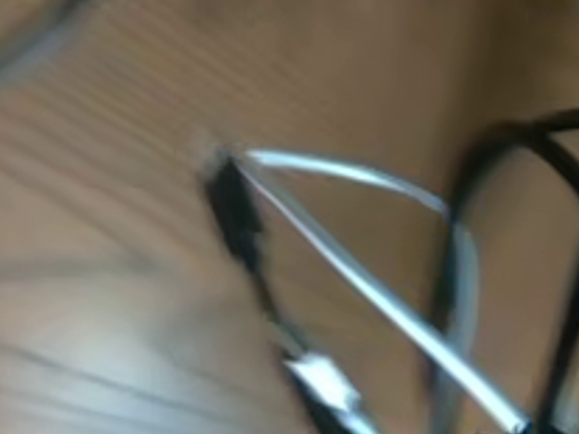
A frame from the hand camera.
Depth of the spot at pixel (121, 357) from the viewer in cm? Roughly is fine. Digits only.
42
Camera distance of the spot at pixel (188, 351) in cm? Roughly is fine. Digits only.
45
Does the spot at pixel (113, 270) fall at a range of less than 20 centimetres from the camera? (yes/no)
No.
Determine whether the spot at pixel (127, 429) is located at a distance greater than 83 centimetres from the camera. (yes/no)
No.
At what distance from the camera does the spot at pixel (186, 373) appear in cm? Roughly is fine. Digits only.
46
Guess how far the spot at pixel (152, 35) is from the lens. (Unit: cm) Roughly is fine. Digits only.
31
